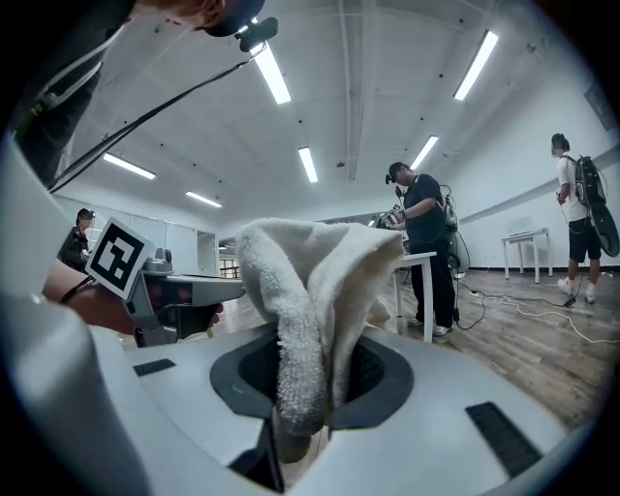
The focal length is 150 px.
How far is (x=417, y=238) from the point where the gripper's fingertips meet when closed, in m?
1.42

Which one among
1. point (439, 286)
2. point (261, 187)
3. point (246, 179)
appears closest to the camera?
point (439, 286)

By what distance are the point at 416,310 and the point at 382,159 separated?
12.868 feet

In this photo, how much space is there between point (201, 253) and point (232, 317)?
4.11m

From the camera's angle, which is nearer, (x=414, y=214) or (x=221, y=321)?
(x=414, y=214)

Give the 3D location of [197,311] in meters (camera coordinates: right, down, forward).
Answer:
(-0.158, 0.085, 0.160)

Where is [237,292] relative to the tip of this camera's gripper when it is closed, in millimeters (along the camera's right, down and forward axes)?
(-92, 4, 71)

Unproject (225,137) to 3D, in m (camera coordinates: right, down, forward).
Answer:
(-1.961, -2.516, 2.517)

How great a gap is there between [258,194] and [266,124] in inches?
109.43

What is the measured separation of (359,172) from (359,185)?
1.435 feet

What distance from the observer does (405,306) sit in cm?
187.1

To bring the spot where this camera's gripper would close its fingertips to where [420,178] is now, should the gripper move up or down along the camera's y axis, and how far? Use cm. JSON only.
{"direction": "up", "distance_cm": 69.1}

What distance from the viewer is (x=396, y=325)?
1401 millimetres

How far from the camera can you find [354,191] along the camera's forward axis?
453.2 centimetres

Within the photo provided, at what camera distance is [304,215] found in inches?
186.27

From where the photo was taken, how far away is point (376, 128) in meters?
2.52

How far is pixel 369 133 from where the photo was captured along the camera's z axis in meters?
2.68

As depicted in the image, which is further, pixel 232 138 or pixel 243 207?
pixel 243 207

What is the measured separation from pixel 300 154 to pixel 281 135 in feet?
3.30

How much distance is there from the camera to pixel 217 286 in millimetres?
156

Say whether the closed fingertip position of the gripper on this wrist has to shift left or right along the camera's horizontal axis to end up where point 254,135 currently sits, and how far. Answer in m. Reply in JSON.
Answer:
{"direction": "left", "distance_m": 1.298}

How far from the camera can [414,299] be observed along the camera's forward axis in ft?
6.73

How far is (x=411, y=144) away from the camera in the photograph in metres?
2.86

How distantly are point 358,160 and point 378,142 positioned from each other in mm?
738

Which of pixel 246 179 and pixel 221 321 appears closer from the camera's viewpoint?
pixel 221 321

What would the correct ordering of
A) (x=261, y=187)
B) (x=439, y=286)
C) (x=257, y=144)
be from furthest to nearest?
(x=261, y=187) > (x=257, y=144) > (x=439, y=286)

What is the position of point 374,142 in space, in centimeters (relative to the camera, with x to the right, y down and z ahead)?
(150.6, -260.3, 296.5)
